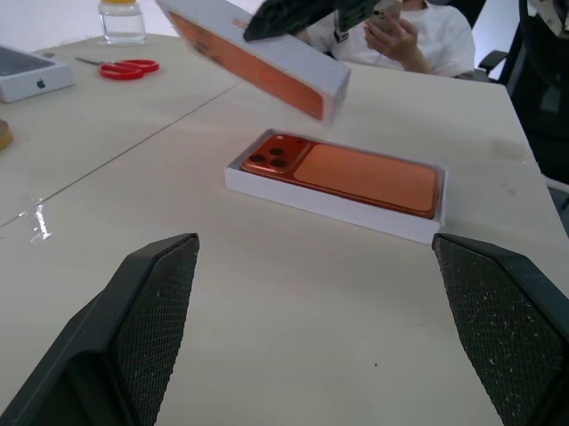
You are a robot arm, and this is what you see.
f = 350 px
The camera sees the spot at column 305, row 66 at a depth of 9.3 inches.
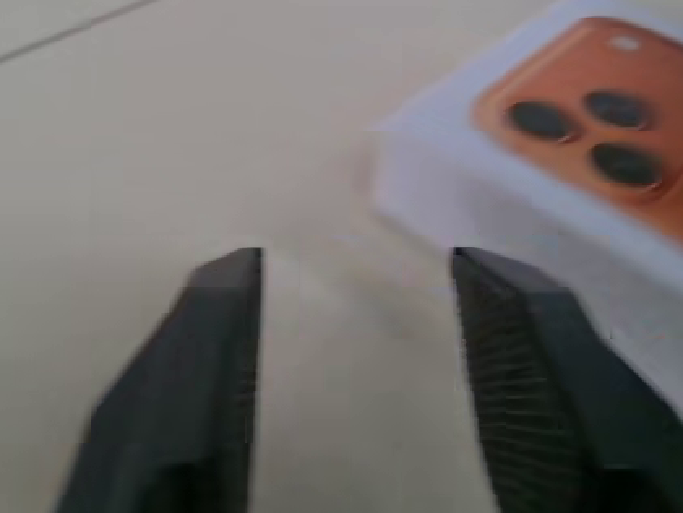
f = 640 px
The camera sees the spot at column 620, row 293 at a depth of 4.9 inches.
